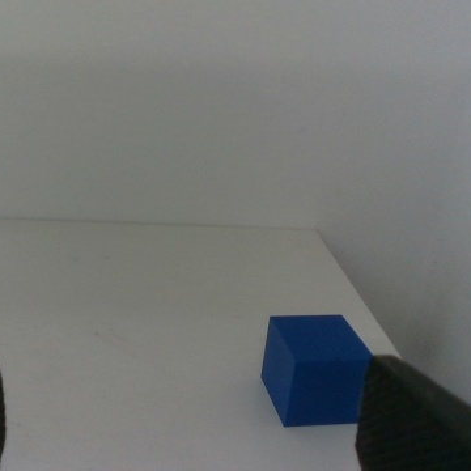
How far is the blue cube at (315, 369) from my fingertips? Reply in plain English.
Straight-line range from the fingertips to the blue cube at (315, 369): 25.7cm.

